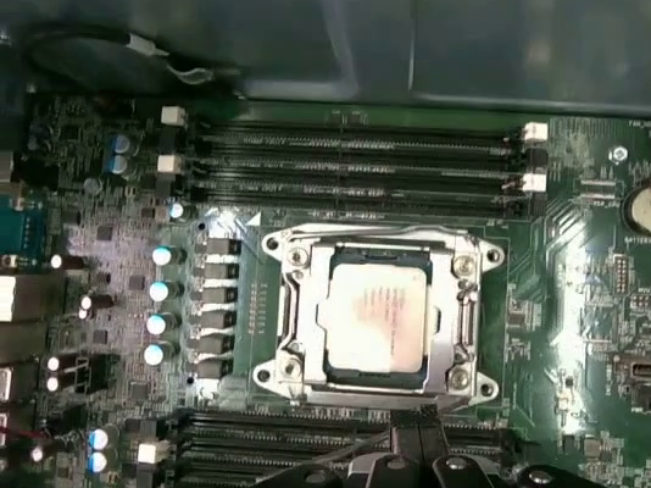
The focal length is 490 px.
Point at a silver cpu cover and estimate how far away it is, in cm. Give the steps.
Location: (378, 332)
Edges: (280, 311), (478, 320)
Size in pixels = √((478 - 280)² + (320 - 311)²) = 198 px
Real size ≈ 8.2 cm
Distance from the camera = focal length · real size / size in pixels = 490 · 8.2 / 198 = 20.3 cm
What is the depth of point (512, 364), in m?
0.203
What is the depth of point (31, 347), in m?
0.198
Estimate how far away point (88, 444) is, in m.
0.204
